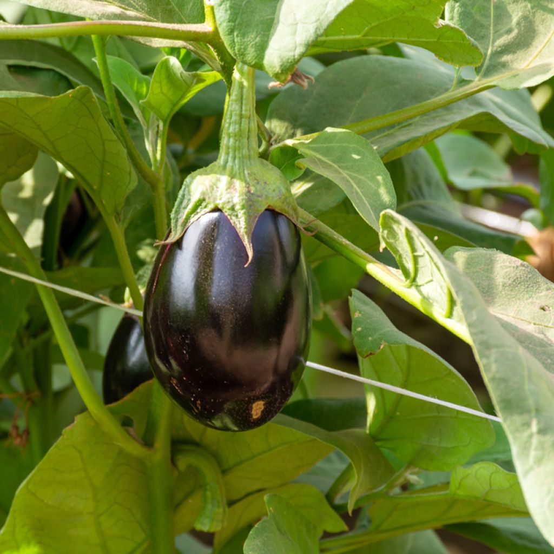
Query: Measure the width of the eggplant seen at x=230, y=320 from the image. I need it in inches.
Result: ~3.5 inches
Query: How long is the green calyx seen at x=235, y=173 from one end to the other in inches?
Result: ~4.0 inches
